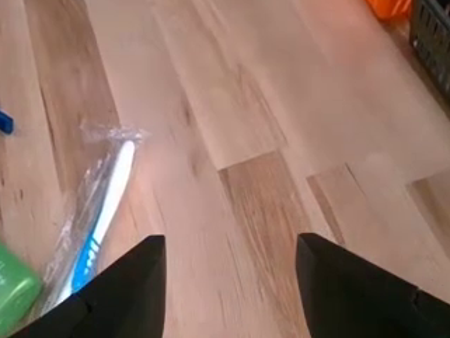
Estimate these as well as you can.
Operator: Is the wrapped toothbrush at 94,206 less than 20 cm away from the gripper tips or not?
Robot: Yes
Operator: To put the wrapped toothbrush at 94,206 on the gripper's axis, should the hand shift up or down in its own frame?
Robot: Down
